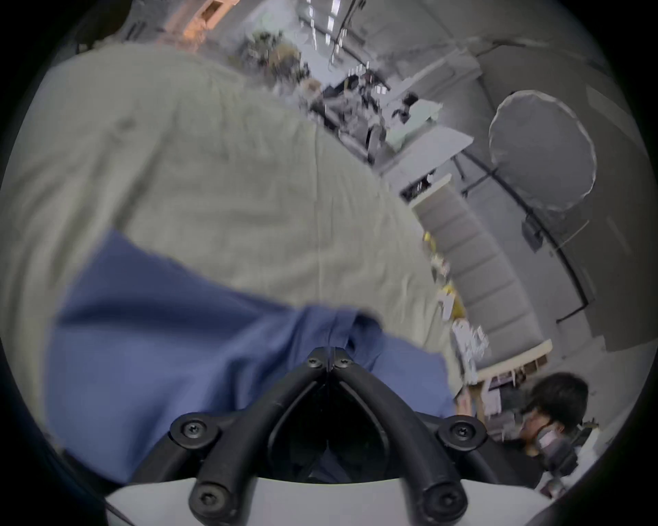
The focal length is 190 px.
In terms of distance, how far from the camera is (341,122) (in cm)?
325.1

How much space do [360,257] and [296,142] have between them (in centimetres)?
32.9

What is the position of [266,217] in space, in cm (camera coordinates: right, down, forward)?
(-7.3, -5.3, 21.4)

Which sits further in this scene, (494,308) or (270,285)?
(494,308)

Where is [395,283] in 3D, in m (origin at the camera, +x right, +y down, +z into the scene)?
(0.139, 0.040, 0.394)

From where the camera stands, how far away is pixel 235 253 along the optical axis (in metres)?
0.161

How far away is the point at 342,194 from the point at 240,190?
27.4cm

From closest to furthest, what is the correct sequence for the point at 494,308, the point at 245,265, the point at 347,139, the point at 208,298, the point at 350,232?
the point at 208,298 < the point at 245,265 < the point at 350,232 < the point at 494,308 < the point at 347,139

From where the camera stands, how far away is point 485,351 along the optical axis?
594 mm

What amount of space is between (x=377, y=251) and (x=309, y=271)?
0.228 m

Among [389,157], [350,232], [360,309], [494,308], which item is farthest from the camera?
[389,157]

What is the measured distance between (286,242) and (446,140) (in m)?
3.490

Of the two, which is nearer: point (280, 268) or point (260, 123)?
point (280, 268)

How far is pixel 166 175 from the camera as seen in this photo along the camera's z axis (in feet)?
0.443

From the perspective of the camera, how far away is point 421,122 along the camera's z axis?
116.56 inches

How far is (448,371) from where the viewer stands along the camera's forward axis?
40.9cm

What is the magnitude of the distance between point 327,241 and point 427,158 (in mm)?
3198

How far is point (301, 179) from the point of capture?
0.325 metres

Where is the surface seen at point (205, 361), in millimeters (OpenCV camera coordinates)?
(-82, 65, 102)

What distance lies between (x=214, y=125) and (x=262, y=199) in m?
0.173

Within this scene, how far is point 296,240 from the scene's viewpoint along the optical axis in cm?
23.3

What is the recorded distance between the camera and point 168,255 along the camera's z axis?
0.369 feet

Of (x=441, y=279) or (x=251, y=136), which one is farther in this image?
(x=441, y=279)
